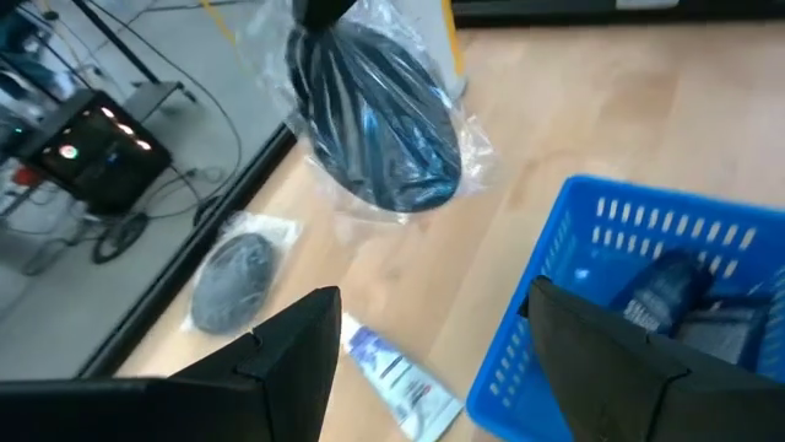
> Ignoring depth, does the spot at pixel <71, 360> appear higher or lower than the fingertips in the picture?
In the picture, the spot at pixel <71, 360> appears lower than the fingertips.
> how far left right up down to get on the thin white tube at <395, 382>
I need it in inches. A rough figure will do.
I'd say 0 in left and 5 in down.
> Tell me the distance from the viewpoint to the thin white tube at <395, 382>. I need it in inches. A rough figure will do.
It's 10 in away.
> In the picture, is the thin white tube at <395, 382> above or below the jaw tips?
In the picture, the thin white tube at <395, 382> is below the jaw tips.
